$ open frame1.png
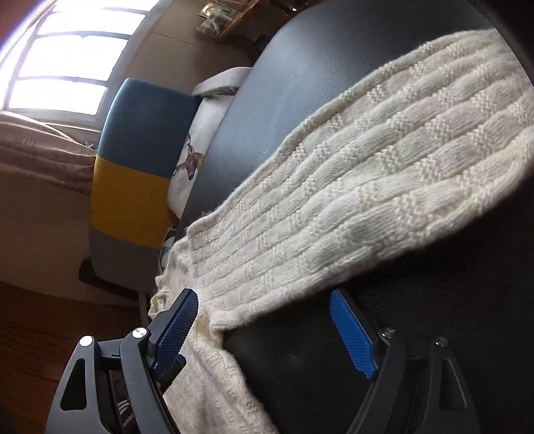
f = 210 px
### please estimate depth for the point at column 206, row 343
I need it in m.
0.194 m

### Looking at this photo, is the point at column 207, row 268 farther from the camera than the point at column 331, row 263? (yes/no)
Yes

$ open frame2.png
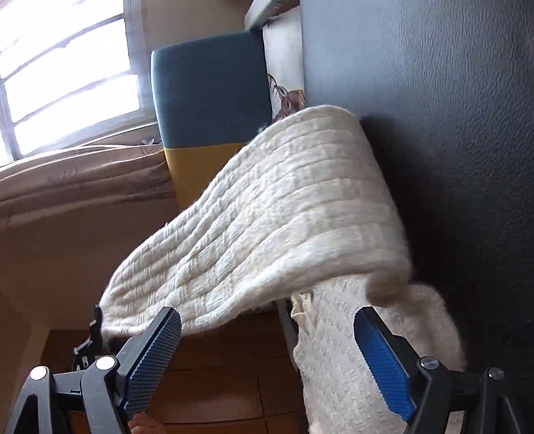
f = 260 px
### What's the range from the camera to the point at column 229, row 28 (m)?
0.849 m

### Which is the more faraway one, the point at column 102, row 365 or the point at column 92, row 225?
The point at column 92, row 225

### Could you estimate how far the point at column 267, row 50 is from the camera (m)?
0.602 m

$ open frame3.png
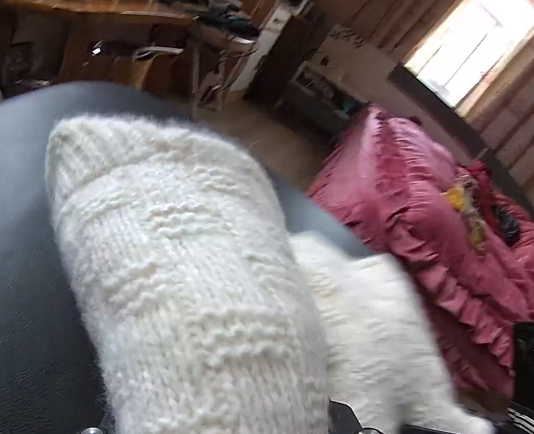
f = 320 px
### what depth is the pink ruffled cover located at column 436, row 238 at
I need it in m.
0.705 m

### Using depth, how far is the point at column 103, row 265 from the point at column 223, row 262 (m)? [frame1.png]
1.160 m

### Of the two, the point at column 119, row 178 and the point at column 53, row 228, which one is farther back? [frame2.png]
The point at column 53, row 228

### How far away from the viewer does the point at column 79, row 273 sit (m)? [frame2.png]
1.377 m

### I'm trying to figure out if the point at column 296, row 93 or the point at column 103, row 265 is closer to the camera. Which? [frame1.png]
The point at column 296, row 93

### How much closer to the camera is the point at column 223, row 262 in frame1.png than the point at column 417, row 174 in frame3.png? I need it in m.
0.791 m

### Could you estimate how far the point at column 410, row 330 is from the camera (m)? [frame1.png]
0.074 m

